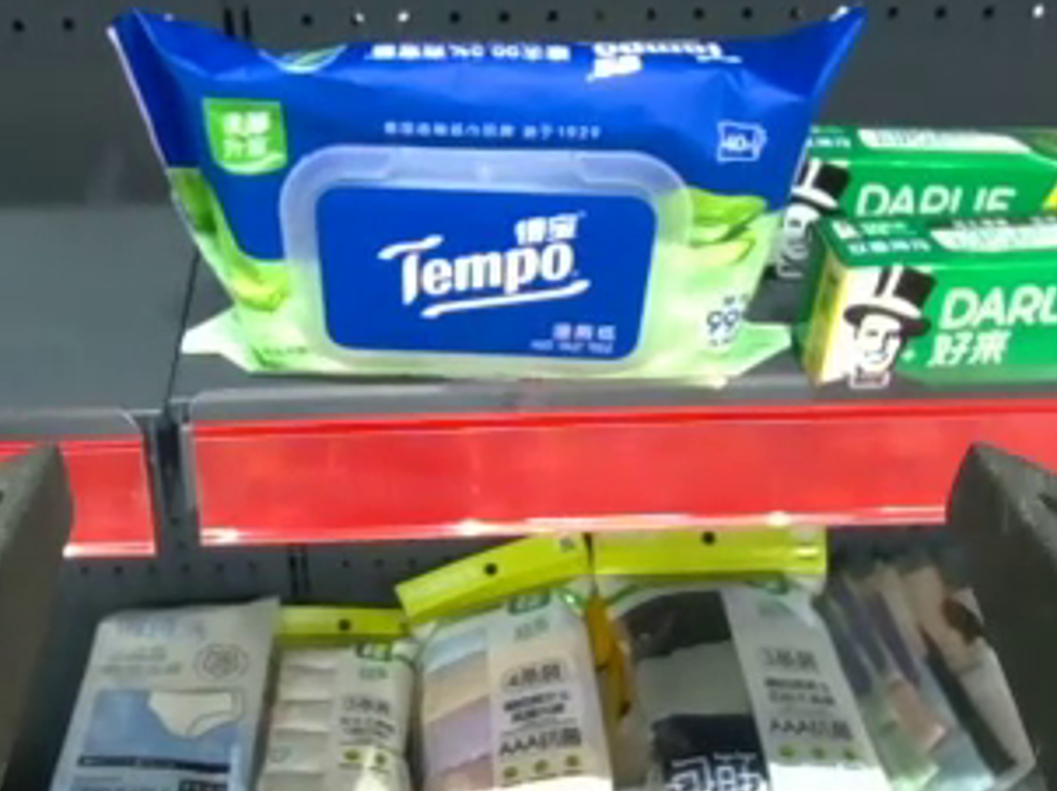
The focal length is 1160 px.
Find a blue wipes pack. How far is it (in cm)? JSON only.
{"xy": [477, 208], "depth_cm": 31.8}
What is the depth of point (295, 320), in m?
0.35
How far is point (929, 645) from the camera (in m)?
0.81
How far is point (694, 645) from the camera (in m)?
0.73
